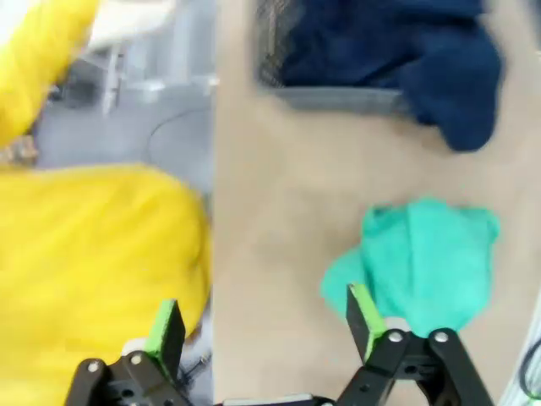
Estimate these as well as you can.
1. Depth-wise, the point at (204,106) or the point at (262,166): which comes first? Reply in plain English.
I'd say the point at (262,166).
2. Depth-wise, the point at (101,249) or the point at (168,238): which comes first? Reply in plain English.
I'd say the point at (101,249).
3. Depth-wise, the crumpled bright green cloth garment at pixel (423,263) or the point at (438,19): which comes first? Reply in plain English.
I'd say the point at (438,19).
4. Say the depth of the point at (363,70). Reply in plain English.
About 12 inches from the camera.
5. Camera distance of the point at (314,14)? Reply in plain English.
13 inches or so.
6. Estimate how far the point at (438,19) lies from the crumpled bright green cloth garment at pixel (423,263) in the physical scene. Reply in plain English.
approx 10 inches
